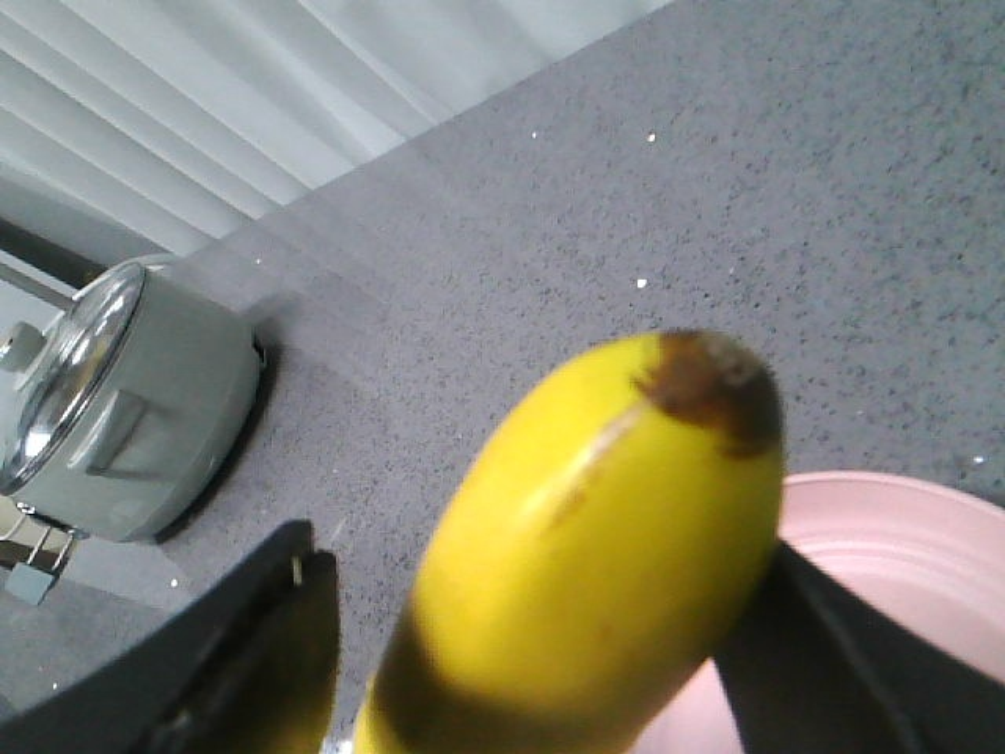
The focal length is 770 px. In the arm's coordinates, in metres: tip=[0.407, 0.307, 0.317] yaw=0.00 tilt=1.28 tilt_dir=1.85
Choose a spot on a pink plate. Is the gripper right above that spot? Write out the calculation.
Pink plate: at (916, 545)
Where the gripper would land: (517, 571)
Gap right in the picture ≈ 0.015 m
Gap up in the picture ≈ 0.075 m
Picture right, in the arm's axes = (cos(yaw), sin(yaw)) = (cos(0.00), sin(0.00)) = (1.000, 0.000)
Picture up, in the arm's axes = (-sin(yaw), cos(yaw)) = (0.000, 1.000)
Move = gap right × picture right + gap up × picture up = 0.015 × (1.000, 0.000) + 0.075 × (0.000, 1.000) = (0.015, 0.075) m
Target = tip + move = (0.407, 0.307) + (0.015, 0.075) = (0.422, 0.382) m
Distance to move = √(0.015² + 0.075²) = 0.076 m
Lined up (within 0.02 m)? 0.076 ≥ 0.02, so no
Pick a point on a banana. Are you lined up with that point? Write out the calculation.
Banana: at (602, 545)
Where the gripper would land: (517, 571)
Gap right in the picture ≈ 0.027 m
Gap up in the picture ≈ -0.016 m, ignoring height (the point only appears above the landing spot because of the viewpoint)
Picture right, in the arm's axes = (cos(yaw), sin(yaw)) = (cos(0.00), sin(0.00)) = (1.000, 0.000)
Picture up, in the arm's axes = (-sin(yaw), cos(yaw)) = (0.000, 1.000)
Move = gap right × picture right + gap up × picture up = 0.027 × (1.000, 0.000) + (-0.016) × (0.000, 1.000) = (0.027, -0.016) m
Target = tip + move = (0.407, 0.307) + (0.027, -0.016) = (0.434, 0.291) m
Distance to move = √(0.027² + (-0.016)²) = 0.031 m
Lined up (within 0.02 m)? 0.031 ≥ 0.02, so no
